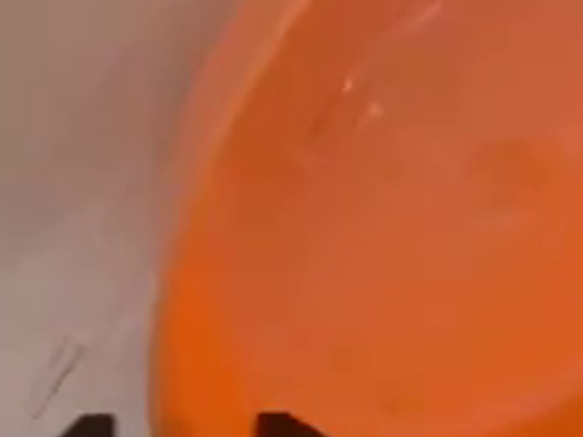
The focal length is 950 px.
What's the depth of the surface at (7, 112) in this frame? 12.8 centimetres
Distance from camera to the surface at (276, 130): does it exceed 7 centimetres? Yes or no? yes
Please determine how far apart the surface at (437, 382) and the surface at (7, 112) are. 7.6 centimetres
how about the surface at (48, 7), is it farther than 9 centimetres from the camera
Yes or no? yes
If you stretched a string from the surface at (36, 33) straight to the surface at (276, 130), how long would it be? 3.5 centimetres
